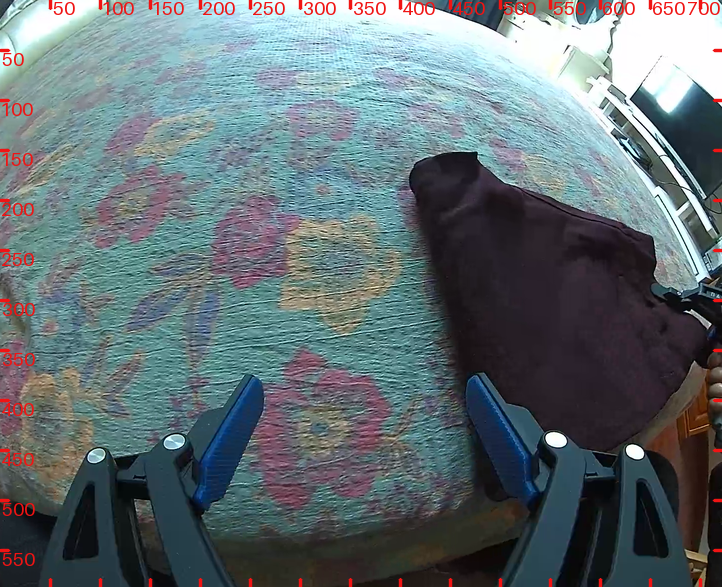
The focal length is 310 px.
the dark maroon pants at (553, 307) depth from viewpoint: 191 millimeters
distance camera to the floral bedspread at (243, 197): 191 millimeters
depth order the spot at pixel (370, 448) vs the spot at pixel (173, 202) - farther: The spot at pixel (173, 202)
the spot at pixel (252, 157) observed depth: 213 millimeters
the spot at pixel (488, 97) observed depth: 388 millimeters
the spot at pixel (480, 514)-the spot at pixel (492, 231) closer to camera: The spot at pixel (480, 514)
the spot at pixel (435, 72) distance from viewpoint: 388 millimeters
